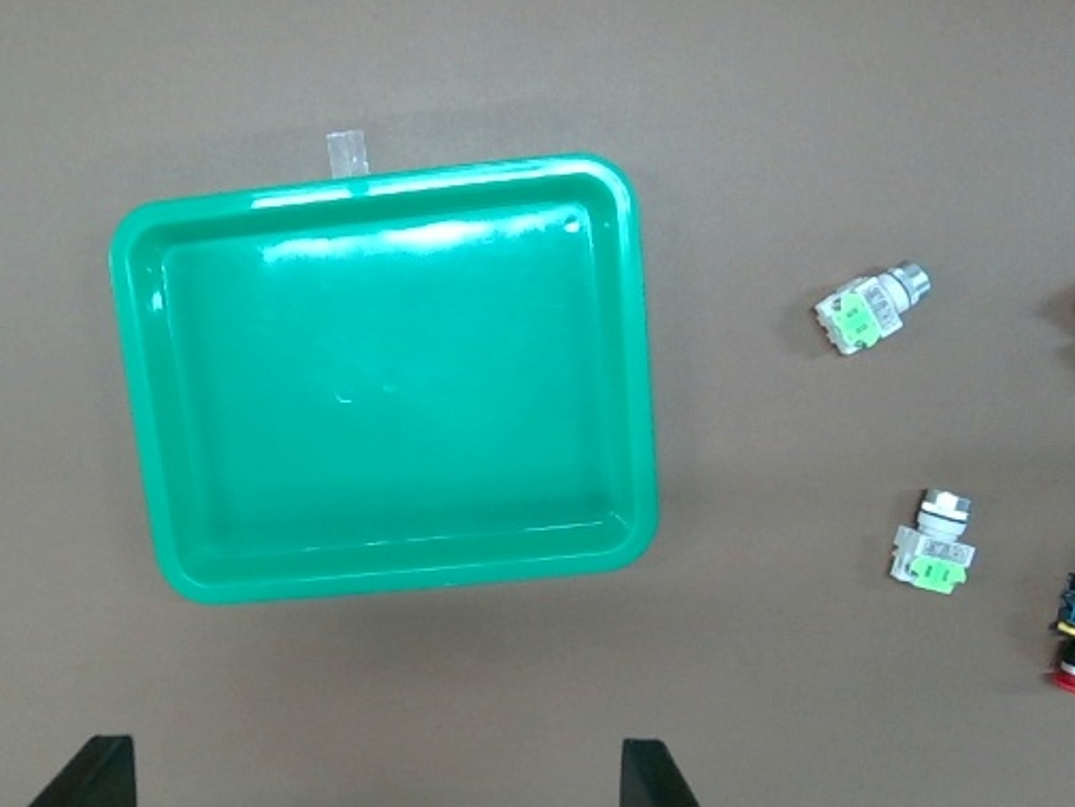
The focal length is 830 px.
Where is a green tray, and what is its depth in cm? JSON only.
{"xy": [390, 367], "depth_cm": 55.8}
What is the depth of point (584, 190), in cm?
51.7
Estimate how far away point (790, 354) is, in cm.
55.2
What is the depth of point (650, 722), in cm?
60.1
